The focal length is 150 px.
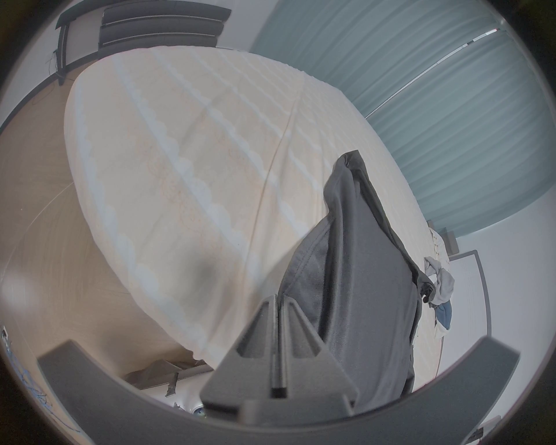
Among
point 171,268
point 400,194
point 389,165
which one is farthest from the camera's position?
point 389,165

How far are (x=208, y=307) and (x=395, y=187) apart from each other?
747 mm

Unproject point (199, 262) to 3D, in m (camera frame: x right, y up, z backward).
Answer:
(-0.058, -0.031, -0.102)

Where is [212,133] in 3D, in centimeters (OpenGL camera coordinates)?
(-7.2, 9.7, -14.4)

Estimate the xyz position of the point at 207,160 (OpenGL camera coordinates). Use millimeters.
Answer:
(-68, 59, -131)

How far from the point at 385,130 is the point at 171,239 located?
1.689m

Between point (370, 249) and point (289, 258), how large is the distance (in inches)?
6.68

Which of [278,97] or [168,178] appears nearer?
[168,178]

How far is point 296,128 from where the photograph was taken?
9.38 inches

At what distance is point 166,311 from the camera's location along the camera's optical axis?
0.082 metres

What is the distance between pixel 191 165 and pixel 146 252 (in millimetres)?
83

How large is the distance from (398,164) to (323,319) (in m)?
1.676

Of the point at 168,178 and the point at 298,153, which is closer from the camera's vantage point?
the point at 168,178

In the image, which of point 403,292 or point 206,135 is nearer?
point 206,135

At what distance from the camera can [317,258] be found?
0.506ft

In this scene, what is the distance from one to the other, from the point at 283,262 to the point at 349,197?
5.70 inches

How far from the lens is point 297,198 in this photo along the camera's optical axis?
17.8 cm

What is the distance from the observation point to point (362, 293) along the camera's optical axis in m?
0.180

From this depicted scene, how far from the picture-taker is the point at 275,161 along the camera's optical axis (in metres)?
0.177

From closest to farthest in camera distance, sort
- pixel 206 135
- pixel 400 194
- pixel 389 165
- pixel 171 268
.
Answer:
1. pixel 171 268
2. pixel 206 135
3. pixel 400 194
4. pixel 389 165

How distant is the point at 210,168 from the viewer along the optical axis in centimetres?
13.1

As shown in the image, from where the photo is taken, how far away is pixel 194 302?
0.300 ft

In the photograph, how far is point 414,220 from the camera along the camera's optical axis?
0.604 metres
